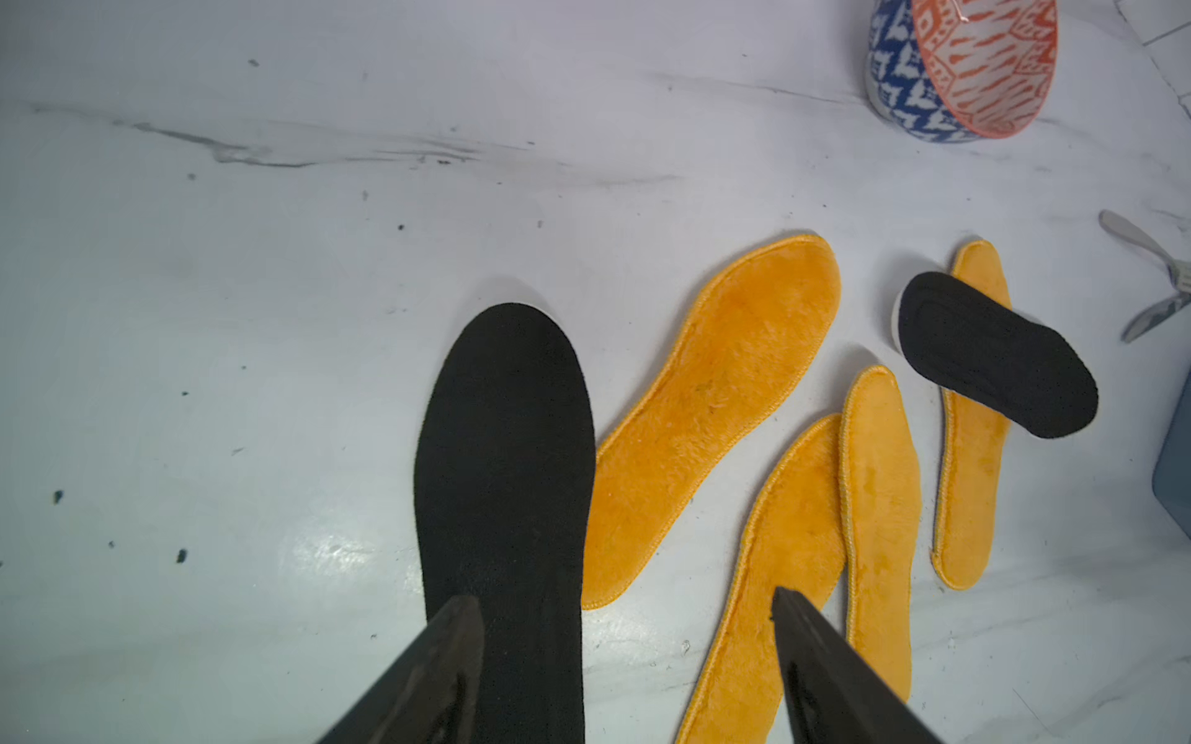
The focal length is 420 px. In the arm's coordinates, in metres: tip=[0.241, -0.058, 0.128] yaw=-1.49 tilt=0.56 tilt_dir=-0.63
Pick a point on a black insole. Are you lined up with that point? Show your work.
Black insole: at (506, 445)
Going straight down, the gripper lands at: (528, 479)
Gap right in the image ≈ -0.010 m
Gap up in the image ≈ 0.016 m
Image right, in the arm's axes = (cos(yaw), sin(yaw)) = (cos(-1.49), sin(-1.49)) = (0.081, -0.997)
Image up, in the arm's axes = (-sin(yaw), cos(yaw)) = (0.997, 0.081)
Move = gap right × image right + gap up × image up = -0.010 × (0.081, -0.997) + 0.016 × (0.997, 0.081) = (0.015, 0.011) m
Goal = tip + move = (0.241, -0.058) + (0.015, 0.011) = (0.256, -0.047) m
Length of the move = √(0.015² + 0.011²) = 0.019 m
Lined up (within 0.02 m)? 0.019 < 0.02, so yes
